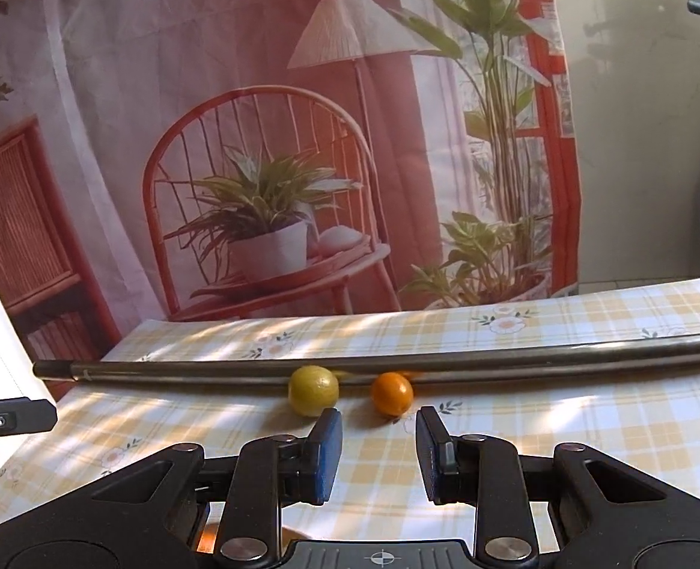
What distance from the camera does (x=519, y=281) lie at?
0.98 metres

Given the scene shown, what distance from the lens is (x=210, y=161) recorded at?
709 millimetres

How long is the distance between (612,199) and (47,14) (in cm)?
152.1

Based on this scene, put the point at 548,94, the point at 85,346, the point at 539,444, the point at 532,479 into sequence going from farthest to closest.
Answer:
the point at 548,94 > the point at 85,346 > the point at 539,444 > the point at 532,479

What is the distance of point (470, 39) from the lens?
2.505ft

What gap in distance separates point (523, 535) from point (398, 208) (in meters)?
0.82

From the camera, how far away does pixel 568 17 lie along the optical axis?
3.469 ft

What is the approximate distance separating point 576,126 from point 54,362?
4.706ft

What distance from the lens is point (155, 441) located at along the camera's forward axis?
1.376 feet

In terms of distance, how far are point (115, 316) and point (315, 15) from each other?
0.63 meters

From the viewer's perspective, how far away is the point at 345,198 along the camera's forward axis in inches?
31.74

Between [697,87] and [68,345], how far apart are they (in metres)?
1.77

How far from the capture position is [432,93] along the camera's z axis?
783mm

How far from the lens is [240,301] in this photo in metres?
0.81

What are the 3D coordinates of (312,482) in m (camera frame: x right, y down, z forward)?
(-0.009, 0.043, 0.092)

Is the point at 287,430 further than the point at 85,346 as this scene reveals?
No

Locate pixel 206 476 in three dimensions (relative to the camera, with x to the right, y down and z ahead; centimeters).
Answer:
(-3.1, 4.0, 8.7)

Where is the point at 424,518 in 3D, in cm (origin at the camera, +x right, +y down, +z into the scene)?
(5.0, 16.0, 27.7)

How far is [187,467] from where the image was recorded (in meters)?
0.08

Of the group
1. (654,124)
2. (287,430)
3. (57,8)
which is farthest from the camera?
(654,124)

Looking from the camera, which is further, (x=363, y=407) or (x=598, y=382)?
(x=363, y=407)

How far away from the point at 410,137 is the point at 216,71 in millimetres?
370

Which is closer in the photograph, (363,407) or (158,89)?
(363,407)
